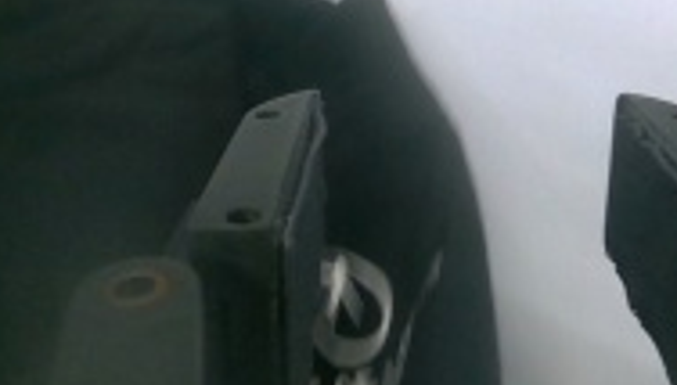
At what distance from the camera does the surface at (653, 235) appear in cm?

8.7

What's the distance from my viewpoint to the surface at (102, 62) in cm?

18.5

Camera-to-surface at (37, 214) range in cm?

17.1

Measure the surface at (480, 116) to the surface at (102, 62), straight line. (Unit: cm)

8.9

